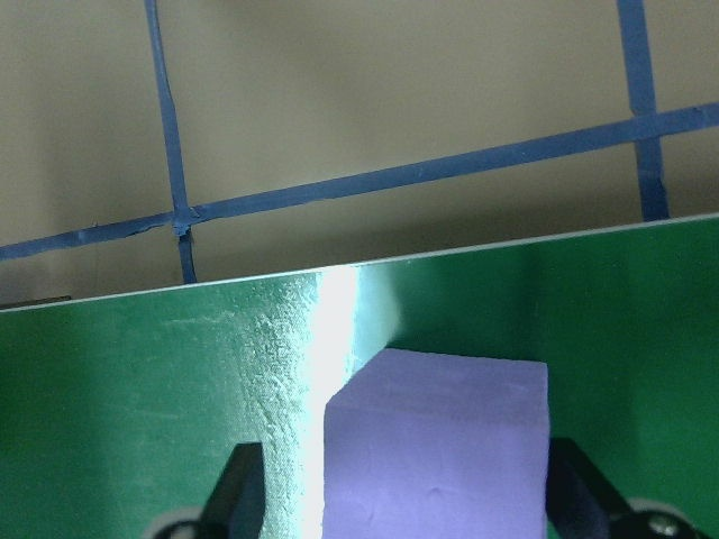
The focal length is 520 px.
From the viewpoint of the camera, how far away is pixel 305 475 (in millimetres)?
213

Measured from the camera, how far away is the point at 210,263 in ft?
0.989

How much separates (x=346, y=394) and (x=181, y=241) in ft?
0.635

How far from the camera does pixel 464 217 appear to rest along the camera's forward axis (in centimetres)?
25.2

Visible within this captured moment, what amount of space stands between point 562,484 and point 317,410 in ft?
0.335

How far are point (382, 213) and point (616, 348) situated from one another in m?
0.131

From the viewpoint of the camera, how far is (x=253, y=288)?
0.214 m

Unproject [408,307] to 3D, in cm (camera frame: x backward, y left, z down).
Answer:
(-19.3, -1.6, 1.4)

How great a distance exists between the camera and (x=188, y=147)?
301 millimetres

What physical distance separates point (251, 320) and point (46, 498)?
0.155m

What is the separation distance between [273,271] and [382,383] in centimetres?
14.5

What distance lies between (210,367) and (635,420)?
165mm

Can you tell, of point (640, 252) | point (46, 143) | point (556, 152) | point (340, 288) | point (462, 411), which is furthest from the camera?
point (46, 143)

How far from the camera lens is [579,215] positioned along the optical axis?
0.772 ft

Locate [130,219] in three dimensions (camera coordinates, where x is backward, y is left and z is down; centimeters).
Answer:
(-31.8, 14.3, -3.0)

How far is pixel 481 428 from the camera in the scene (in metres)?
0.133

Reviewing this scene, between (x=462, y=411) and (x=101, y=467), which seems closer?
(x=462, y=411)

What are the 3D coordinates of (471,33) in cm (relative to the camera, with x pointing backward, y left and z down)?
(-24.5, -5.0, -11.1)

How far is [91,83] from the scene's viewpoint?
0.321m

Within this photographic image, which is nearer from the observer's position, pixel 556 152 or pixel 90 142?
pixel 556 152

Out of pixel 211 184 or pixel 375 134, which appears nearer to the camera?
pixel 375 134

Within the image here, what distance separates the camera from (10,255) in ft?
1.165

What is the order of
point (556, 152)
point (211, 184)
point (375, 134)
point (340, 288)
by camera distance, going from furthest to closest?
point (211, 184) → point (375, 134) → point (556, 152) → point (340, 288)
